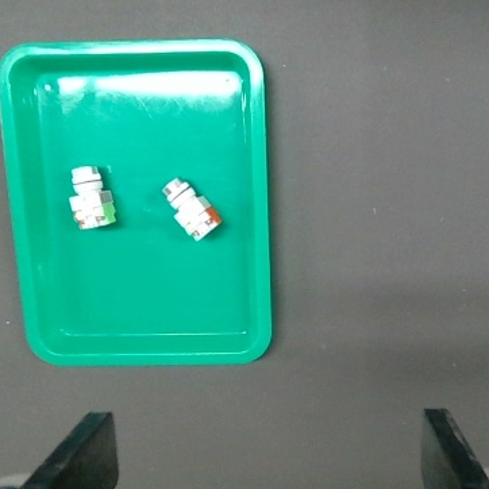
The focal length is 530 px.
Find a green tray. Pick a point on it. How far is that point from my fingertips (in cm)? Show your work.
Where the fingertips would meet: at (271, 445), depth ≈ 16.4 cm
Green tray: at (130, 292), depth ≈ 57.6 cm
Ahead = object depth - fingertip depth = 57.6 - 16.4 = 41.2 cm
Right of the fingertips ≈ -18.1 cm
Down from the fingertips ≈ -1.3 cm
Total distance = √(ahead² + right² + down²) = √(41.2² + (-18.1)² + (-1.3)²) = 45.0 cm
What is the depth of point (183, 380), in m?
0.597
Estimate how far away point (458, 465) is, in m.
0.118
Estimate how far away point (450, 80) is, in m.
0.535
